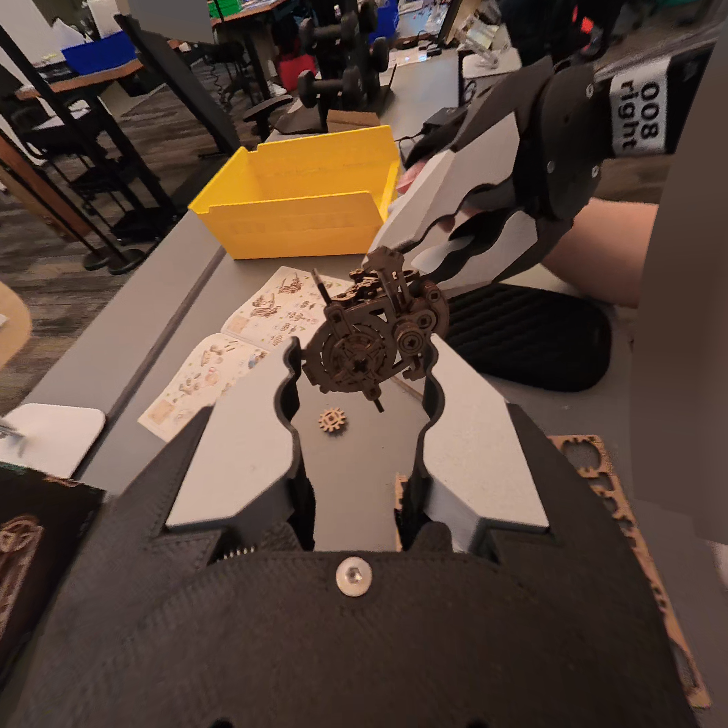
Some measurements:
Based on this photo, what's the distance between point (55, 96) and point (228, 126)? In metres, please.
Answer: About 0.789m.
Quick one: depth of point (55, 96)? In metres, please.
Answer: About 1.286m.
What's the range from the camera to point (250, 499)? In metres, please.
Answer: About 0.066m.
So how far away from us is point (443, 175) in this picture? In metres, please.
Answer: About 0.140m.
Is point (144, 570) nearer to the point the photo was taken from than point (41, 283)?
Answer: Yes.
quick q: point (165, 478) farther from cam than point (228, 126)?
Answer: No.
How much is the distance from point (165, 478) to point (443, 175)? In metres, please.
Answer: About 0.156m.
